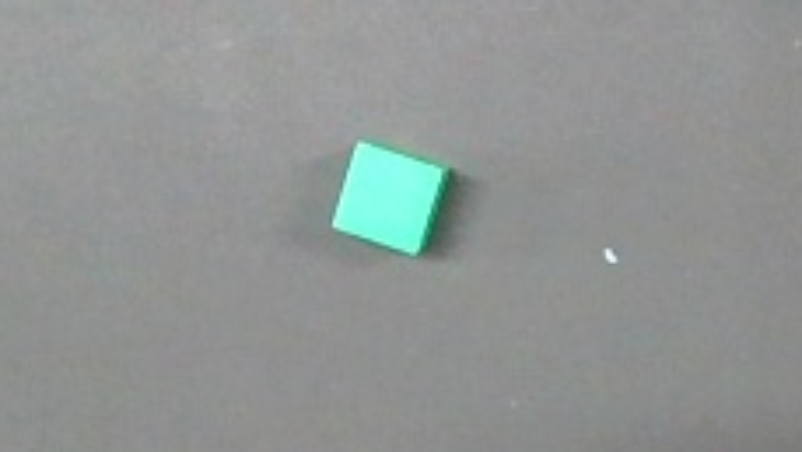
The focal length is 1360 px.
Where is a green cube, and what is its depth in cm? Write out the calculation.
Position in the image: (386, 208)
Endpoints: (375, 244), (404, 154)
Size in the image = √((404 - 375)² + (244 - 154)²) = 95 px
Physical size ≈ 3.7 cm
Distance = focal length × physical size / size in the image = 1360 × 3.7 / 95 = 53.0 cm
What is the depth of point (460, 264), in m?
0.566
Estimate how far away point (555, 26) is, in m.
0.552
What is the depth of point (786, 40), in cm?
55.2
